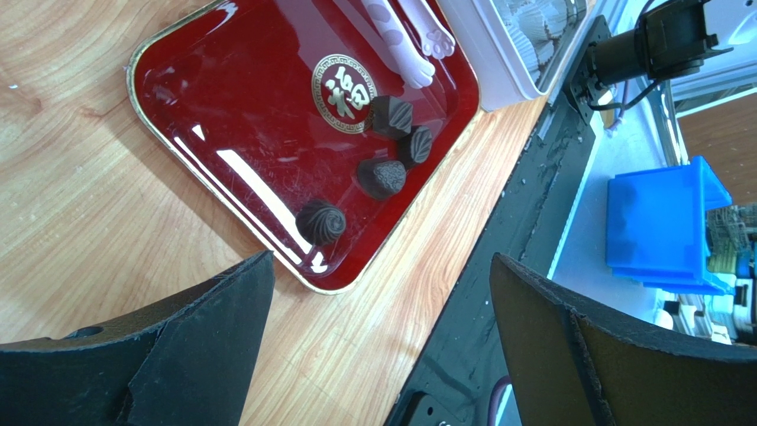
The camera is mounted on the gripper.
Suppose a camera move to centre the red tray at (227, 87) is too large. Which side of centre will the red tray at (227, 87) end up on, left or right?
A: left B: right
B
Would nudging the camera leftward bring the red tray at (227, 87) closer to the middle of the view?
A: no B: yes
B
